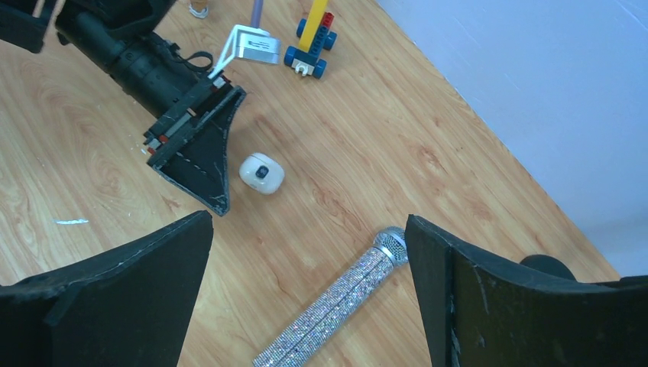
which nearer the case at (x=261, y=173) vs the point at (x=26, y=18) = point at (x=26, y=18)
closer to viewer the toy brick vehicle at (x=312, y=42) vs the glitter microphone at (x=336, y=302) = glitter microphone
camera-to-point at (x=173, y=249) distance (inches) = 4.3
the glitter microphone at (x=336, y=302) → the toy brick vehicle at (x=312, y=42) length (inches) = 13.3
